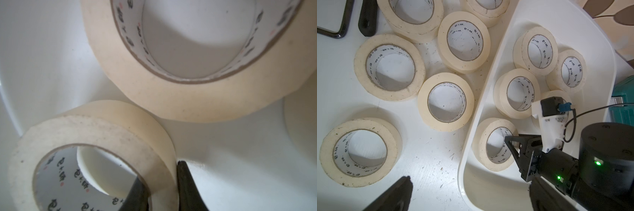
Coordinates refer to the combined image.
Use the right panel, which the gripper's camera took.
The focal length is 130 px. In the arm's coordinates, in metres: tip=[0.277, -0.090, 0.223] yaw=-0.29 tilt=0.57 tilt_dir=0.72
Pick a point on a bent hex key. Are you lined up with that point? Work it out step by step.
Bent hex key: pixel (330, 33)
Spot straight below the gripper: (442, 134)
Offset right in the image ≈ -0.200 m
Offset up in the image ≈ 0.185 m
Image right, in the arm's axes = (cos(yaw), sin(yaw)) = (cos(-0.29), sin(-0.29)) = (0.958, -0.286)
Image up, in the arm's axes = (-sin(yaw), cos(yaw)) = (0.286, 0.958)
Move = offset right × image right + offset up × image up = -0.200 × (0.958, -0.286) + 0.185 × (0.286, 0.958) = (-0.139, 0.234) m
Goal = tip + move = (0.277, -0.090) + (-0.139, 0.234) = (0.138, 0.144) m
Distance to move = √((-0.139)² + 0.234²) = 0.272 m
Lined up (within 0.02 m)? 0.272 ≥ 0.02, so no
